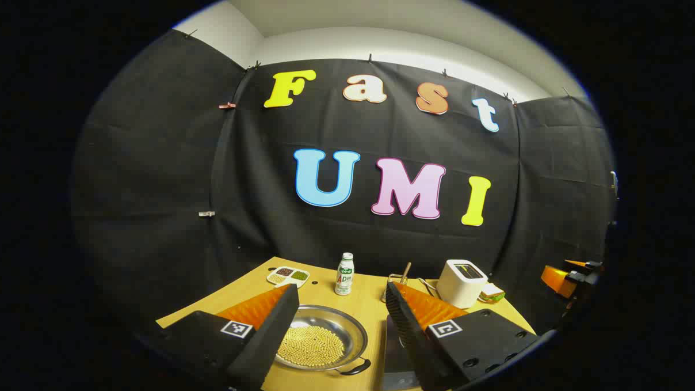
Which is farther from the spot the photo was taken from, the spot at (377, 183) or the tabletop at (371, 304)?
Answer:
The spot at (377, 183).
How do the spot at (259, 138) and the small bottle at (344, 273) compare, which is closer to the camera?
Answer:
The small bottle at (344, 273).
distance from camera to the spot at (186, 172)?
Answer:
68.0 centimetres.
Along the viewing direction, how far away is the spot at (250, 239)?
Answer:
89.7 centimetres.
depth of the spot at (404, 167)
Answer:
90.5 centimetres.
What is the distance between the tabletop at (371, 304) and the spot at (186, 172), measured point to point?
Answer:
111.1 centimetres.
What's the camera depth reading for the spot at (420, 193)?
Answer:
89.3 centimetres.
